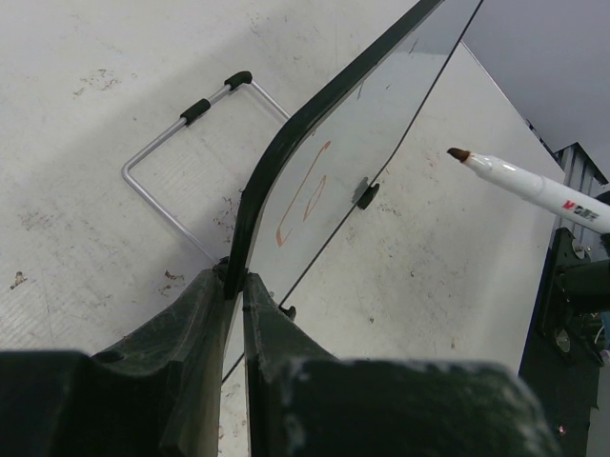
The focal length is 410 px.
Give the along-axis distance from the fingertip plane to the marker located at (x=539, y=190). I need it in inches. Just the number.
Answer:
0.8
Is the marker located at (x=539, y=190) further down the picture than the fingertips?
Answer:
no
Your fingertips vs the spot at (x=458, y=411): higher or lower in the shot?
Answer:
higher
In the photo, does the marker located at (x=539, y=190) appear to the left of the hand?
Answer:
no
